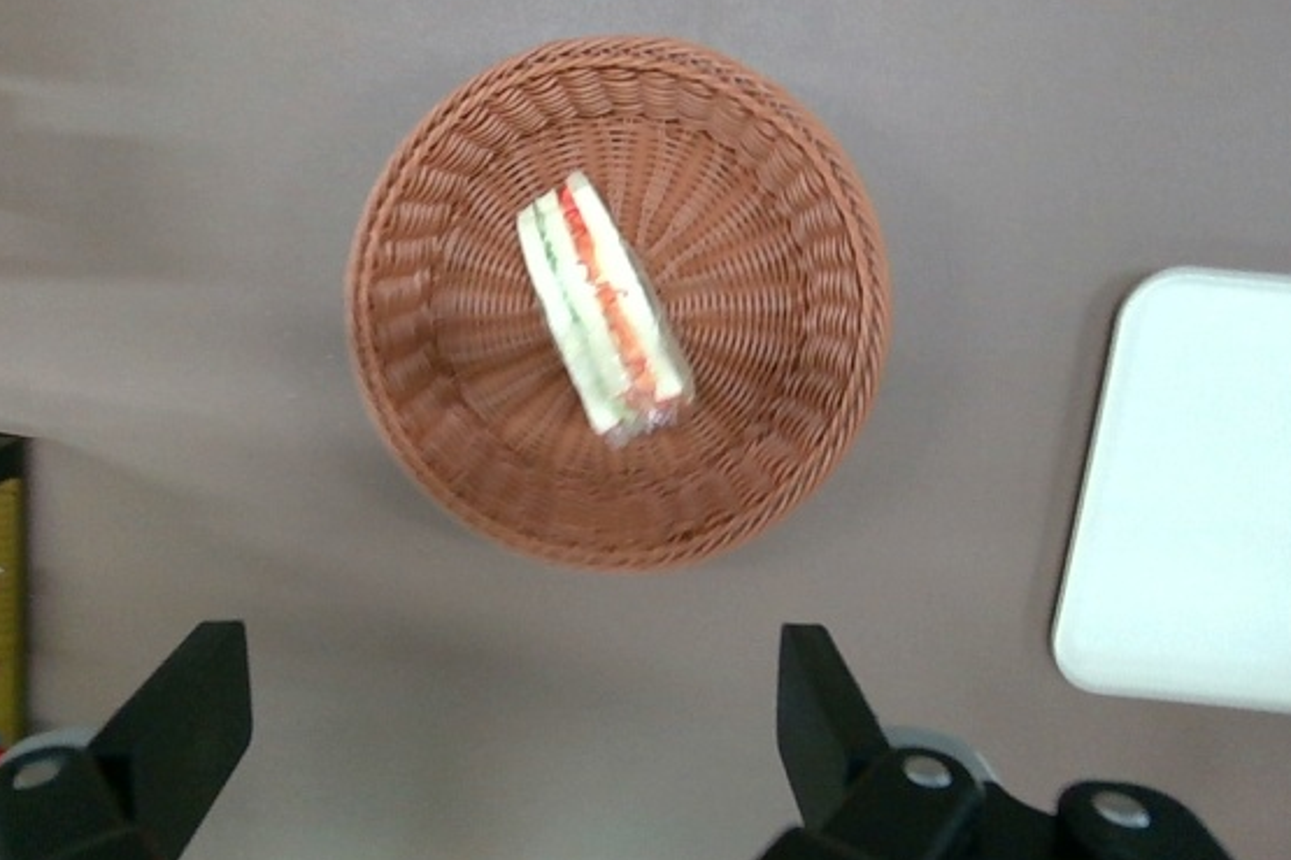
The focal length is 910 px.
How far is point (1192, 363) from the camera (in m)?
0.530
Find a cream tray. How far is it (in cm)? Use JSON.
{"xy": [1208, 500], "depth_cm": 54.5}
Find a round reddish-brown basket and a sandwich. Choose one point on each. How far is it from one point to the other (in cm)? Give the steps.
Round reddish-brown basket: at (422, 405), depth ~ 52.7 cm
Sandwich: at (601, 307), depth ~ 44.3 cm
Gap in the image plane ~ 11.6 cm
Depth gap = 52.7 - 44.3 = 8.4 cm
Total distance = sqrt(gap in the image plane**2 + depth gap**2) = sqrt(11.6**2 + 8.4**2) = 14.3 cm
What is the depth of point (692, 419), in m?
0.541
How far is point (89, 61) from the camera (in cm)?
53.1
